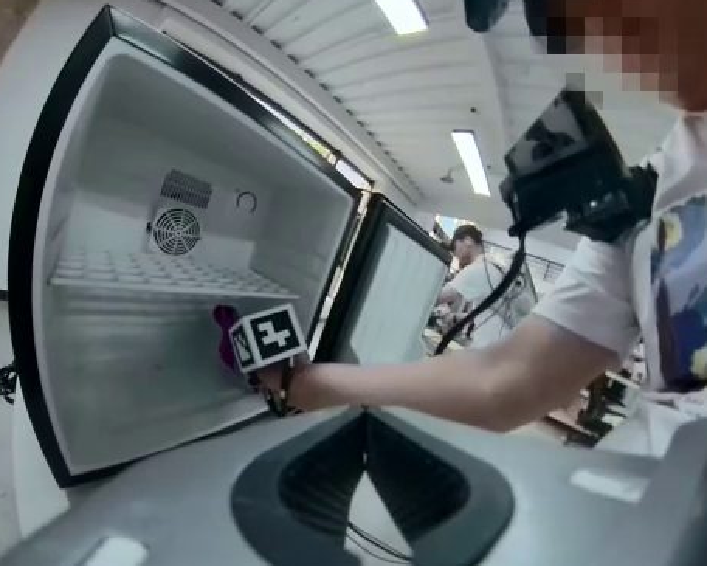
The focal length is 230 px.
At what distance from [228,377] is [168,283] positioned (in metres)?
0.259

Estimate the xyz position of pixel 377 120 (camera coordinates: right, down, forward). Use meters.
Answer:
(0.284, -2.006, 2.561)

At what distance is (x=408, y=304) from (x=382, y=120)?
284.1 cm

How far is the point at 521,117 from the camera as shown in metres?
1.517

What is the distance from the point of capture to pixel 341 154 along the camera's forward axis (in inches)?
130.38

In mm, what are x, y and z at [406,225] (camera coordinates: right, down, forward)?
(96, -105, 412)

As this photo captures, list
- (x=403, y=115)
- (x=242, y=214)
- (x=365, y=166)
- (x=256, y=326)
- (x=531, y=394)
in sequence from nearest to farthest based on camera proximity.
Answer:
(x=531, y=394)
(x=256, y=326)
(x=242, y=214)
(x=403, y=115)
(x=365, y=166)

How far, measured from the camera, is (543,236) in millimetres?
3081

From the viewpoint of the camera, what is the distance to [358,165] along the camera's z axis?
3.537m

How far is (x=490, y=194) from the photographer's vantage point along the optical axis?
8.356 ft

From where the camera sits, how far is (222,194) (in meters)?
0.368

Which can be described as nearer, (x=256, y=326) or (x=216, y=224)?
(x=256, y=326)

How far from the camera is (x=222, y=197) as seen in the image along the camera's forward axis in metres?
0.369

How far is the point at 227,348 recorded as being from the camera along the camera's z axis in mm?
376

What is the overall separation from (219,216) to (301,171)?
198mm

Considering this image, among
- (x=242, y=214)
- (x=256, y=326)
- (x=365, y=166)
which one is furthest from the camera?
(x=365, y=166)

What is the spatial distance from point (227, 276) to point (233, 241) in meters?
0.097

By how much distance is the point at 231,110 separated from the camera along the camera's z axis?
0.166 meters

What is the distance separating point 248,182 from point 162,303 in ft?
0.888

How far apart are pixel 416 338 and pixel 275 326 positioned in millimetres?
453

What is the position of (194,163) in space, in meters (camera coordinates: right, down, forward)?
(-0.249, -0.190, 0.309)

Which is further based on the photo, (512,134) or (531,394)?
(512,134)

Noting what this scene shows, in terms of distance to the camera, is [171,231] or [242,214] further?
[242,214]
